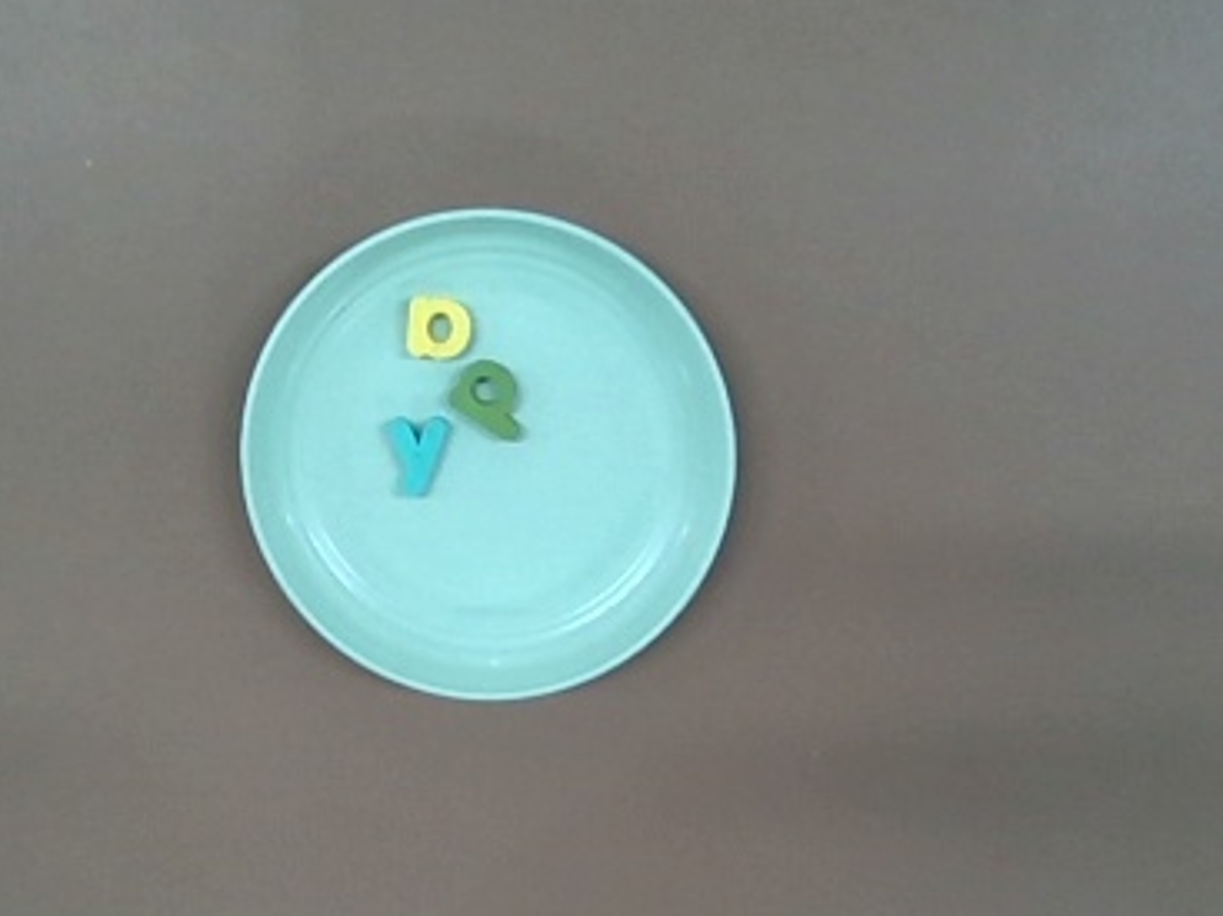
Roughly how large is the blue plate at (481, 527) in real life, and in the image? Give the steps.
True size ≈ 19.9 cm
Edges: (241, 454), (734, 454)
Size in pixels = 734 − 241 = 493 px
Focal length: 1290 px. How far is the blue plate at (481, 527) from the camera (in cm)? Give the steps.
Distance from the camera = focal length × true size / size in pixels = 1290 × 19.9 / 493 = 52.1 cm
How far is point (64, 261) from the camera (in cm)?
52.2
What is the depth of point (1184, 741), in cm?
57.5
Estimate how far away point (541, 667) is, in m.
0.554
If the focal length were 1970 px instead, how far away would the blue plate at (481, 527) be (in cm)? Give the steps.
Distance from the camera = focal length × true size / size in pixels = 1970 × 19.9 / 493 = 79.5 cm
